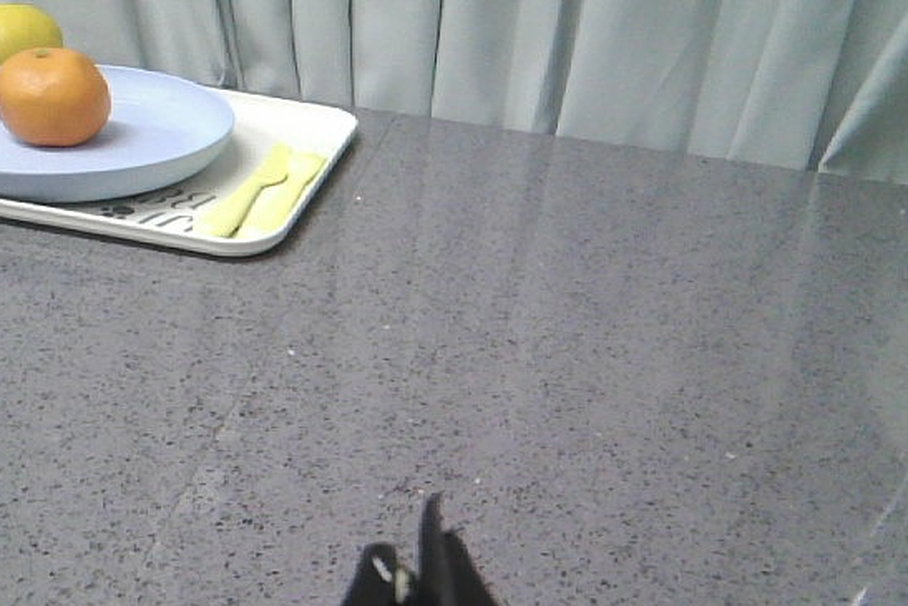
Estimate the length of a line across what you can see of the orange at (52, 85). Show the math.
Actual size ≈ 6.2 cm
Edges: (52, 48), (52, 145)
Apparent size = 145 − 48 = 97 px
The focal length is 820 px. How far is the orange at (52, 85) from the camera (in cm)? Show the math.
Depth = focal length × actual size / apparent size = 820 × 6.2 / 97 = 52.4 cm
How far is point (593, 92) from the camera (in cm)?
70.4
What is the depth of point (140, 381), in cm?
37.7
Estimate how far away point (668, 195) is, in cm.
63.3
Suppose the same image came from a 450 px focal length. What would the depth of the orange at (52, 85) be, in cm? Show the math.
Depth = focal length × actual size / apparent size = 450 × 6.2 / 97 = 28.8 cm
